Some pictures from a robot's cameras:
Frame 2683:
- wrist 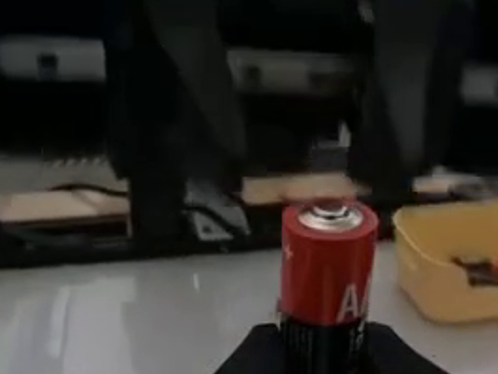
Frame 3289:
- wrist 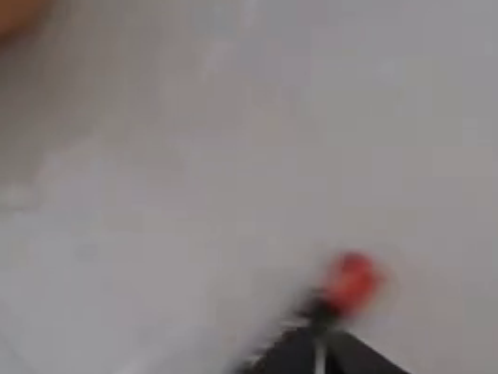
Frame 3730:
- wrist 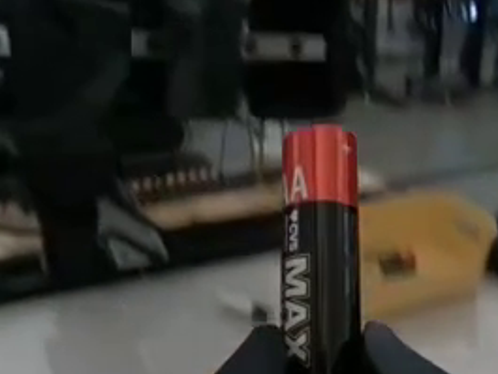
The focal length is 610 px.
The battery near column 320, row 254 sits 10.4 centimeters from the camera.
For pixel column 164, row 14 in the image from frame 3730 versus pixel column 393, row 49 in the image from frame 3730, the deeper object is pixel column 393, row 49 in the image from frame 3730.
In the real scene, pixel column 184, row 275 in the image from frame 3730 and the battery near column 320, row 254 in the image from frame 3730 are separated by 50.2 centimeters, point to point.
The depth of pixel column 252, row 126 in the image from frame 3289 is 20.0 centimeters.
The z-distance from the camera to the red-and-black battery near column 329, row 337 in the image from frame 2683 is 9.3 centimeters.
